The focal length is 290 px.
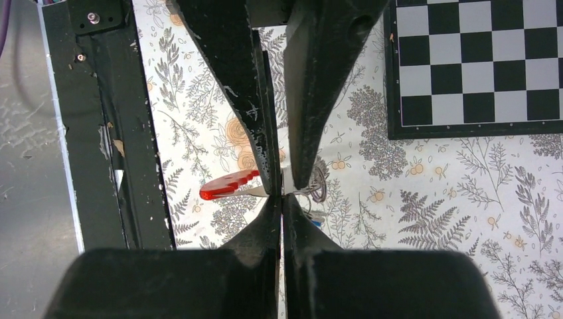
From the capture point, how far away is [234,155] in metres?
0.37

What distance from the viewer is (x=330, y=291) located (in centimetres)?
3.1

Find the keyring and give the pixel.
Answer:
[229,186]

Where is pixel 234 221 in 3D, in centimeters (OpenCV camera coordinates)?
(-6.4, 7.6, 37.0)

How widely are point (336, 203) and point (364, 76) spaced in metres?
0.16

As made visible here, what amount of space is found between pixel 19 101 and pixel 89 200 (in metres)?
0.17

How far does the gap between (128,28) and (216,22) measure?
1.274ft

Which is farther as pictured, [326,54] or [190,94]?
[190,94]

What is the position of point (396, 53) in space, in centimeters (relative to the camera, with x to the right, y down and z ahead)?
(13.3, -12.9, 33.8)

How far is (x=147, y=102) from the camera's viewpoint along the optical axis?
14.91 inches

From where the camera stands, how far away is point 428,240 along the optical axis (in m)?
0.35

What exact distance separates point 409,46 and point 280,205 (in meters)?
0.30

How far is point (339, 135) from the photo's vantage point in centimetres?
36.2

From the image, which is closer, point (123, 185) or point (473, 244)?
point (473, 244)

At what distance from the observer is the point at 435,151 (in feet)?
1.16

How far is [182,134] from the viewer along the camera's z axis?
0.38 meters

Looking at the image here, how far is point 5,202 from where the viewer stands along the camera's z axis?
0.39 metres
